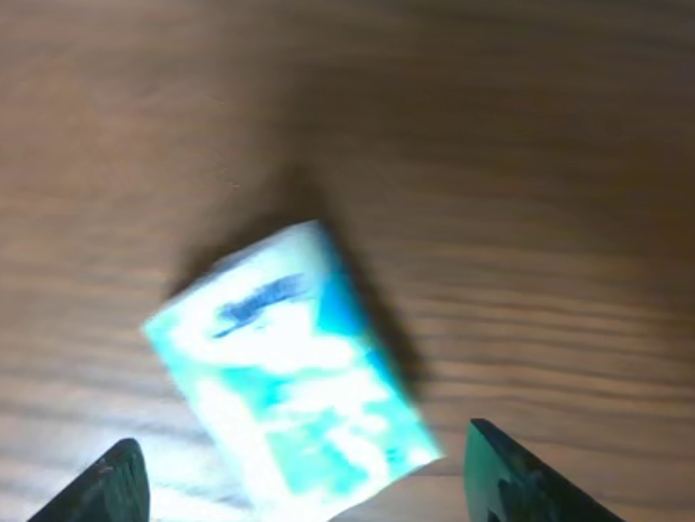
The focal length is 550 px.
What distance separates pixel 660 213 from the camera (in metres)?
0.19

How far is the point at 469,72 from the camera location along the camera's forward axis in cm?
18.2

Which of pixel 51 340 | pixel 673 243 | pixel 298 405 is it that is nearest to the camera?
pixel 298 405

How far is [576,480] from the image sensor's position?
191 millimetres

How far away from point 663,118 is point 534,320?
0.08 m

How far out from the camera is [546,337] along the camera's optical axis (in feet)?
0.62

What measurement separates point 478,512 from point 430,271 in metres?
0.10

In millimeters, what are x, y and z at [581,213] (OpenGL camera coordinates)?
(76, 15, -188)

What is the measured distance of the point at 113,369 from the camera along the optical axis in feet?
0.55

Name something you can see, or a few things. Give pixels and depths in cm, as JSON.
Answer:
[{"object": "box", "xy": [294, 381], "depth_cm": 13.6}]

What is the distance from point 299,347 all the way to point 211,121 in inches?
3.19

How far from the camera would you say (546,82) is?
0.19 metres

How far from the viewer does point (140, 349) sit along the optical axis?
169 mm

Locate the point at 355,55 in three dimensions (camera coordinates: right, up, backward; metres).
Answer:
(0.002, 0.065, -0.177)

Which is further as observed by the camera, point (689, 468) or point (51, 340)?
point (689, 468)

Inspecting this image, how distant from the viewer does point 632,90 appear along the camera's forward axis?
0.623ft

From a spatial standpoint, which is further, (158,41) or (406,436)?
(158,41)

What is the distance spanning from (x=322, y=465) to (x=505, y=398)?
0.07 m
